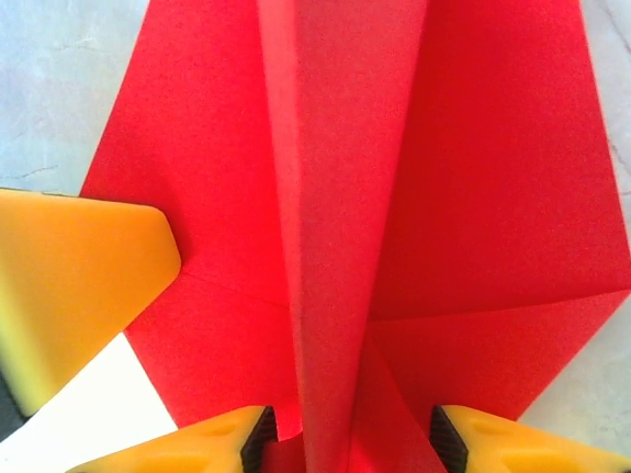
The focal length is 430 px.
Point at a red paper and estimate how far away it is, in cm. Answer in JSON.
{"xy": [484, 192], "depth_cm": 8.2}
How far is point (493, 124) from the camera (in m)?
0.080
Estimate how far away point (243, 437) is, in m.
0.074
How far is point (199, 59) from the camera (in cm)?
8.9
